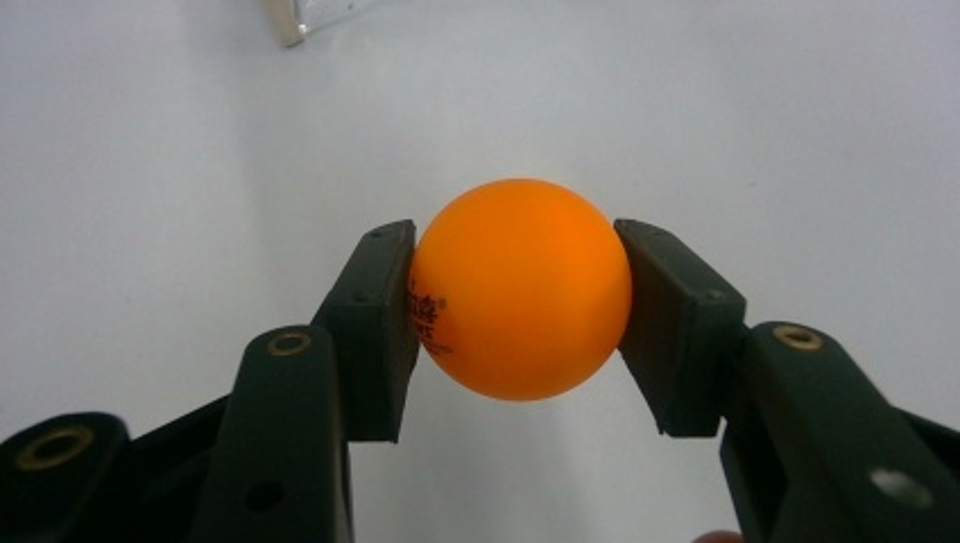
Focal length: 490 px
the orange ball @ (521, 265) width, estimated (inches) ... 1.6
